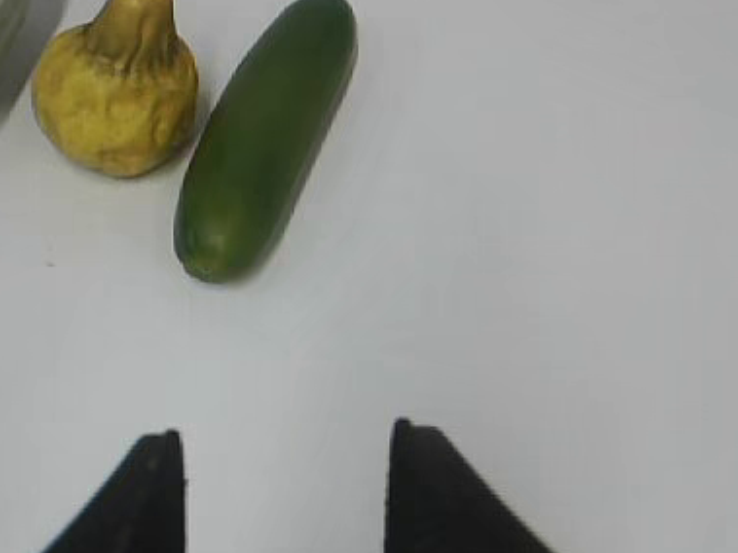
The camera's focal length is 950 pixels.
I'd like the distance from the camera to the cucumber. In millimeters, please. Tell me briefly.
Estimated at 405 mm.
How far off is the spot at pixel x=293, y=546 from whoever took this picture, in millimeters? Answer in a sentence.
That's 342 mm.
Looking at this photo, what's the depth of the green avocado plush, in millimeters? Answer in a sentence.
This image doesn't seem to have a green avocado plush in it.
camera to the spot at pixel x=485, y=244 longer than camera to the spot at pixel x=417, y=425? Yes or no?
Yes.
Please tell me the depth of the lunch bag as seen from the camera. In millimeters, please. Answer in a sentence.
No lunch bag in view, so I can't say.
